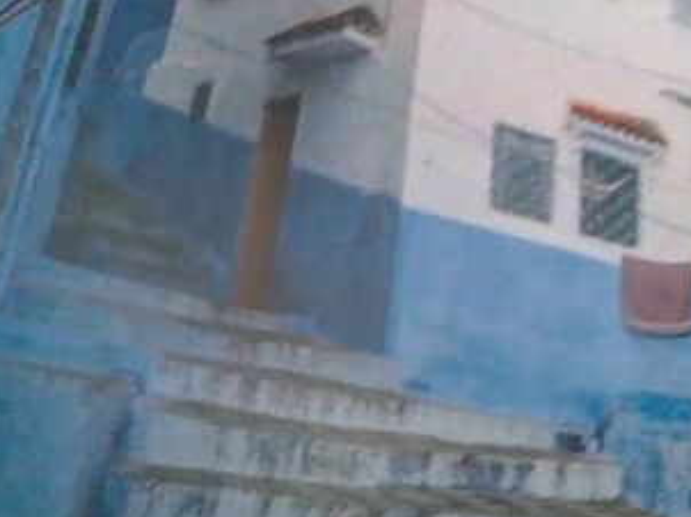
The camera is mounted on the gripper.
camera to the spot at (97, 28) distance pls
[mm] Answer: approx. 174 millimeters
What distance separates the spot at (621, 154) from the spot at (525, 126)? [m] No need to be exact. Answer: approx. 0.03 meters
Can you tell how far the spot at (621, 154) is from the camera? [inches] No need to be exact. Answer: approx. 9 inches
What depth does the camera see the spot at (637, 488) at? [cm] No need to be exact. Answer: approx. 21 centimeters
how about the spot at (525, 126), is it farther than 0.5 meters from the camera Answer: no
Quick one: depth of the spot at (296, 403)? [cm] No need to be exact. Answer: approx. 18 centimeters
